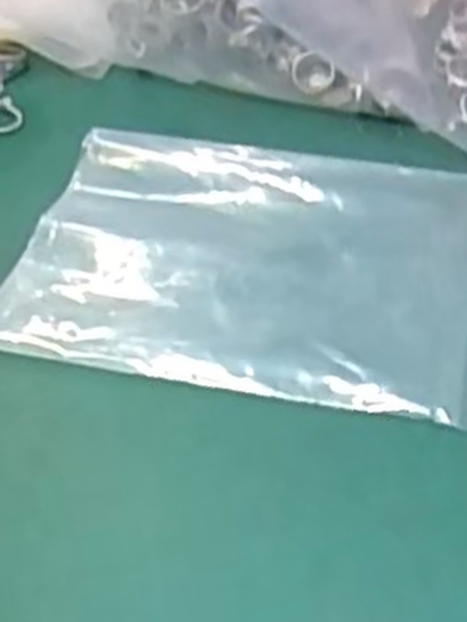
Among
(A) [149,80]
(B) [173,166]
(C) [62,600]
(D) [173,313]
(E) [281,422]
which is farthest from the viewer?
(A) [149,80]

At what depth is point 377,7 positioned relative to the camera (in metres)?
0.518

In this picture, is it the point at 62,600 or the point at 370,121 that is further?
the point at 370,121

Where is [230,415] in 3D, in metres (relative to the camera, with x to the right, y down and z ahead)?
(-0.001, 0.037, 0.376)

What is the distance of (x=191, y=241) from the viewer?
44.8 centimetres

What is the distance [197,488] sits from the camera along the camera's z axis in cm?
35.5

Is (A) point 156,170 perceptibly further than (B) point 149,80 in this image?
No

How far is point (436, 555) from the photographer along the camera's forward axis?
332mm

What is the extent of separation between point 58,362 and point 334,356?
0.104 m

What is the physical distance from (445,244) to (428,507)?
12.5cm

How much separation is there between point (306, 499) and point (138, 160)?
20.3 cm

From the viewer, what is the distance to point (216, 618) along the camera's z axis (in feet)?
1.066

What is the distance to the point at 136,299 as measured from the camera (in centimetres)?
42.5

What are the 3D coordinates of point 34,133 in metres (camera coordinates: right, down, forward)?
(-0.098, -0.087, 0.521)

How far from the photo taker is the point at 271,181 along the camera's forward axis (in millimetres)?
470

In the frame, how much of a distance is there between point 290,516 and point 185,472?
0.039 meters

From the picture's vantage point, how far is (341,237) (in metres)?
0.440

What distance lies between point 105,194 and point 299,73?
0.392 ft

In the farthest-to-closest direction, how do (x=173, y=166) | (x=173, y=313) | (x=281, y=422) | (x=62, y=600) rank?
1. (x=173, y=166)
2. (x=173, y=313)
3. (x=281, y=422)
4. (x=62, y=600)

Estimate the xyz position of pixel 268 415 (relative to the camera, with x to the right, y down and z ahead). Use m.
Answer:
(0.012, 0.037, 0.374)

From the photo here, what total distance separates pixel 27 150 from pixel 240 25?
0.411 feet

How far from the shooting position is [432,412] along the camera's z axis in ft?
1.204

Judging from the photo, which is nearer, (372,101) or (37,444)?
(37,444)
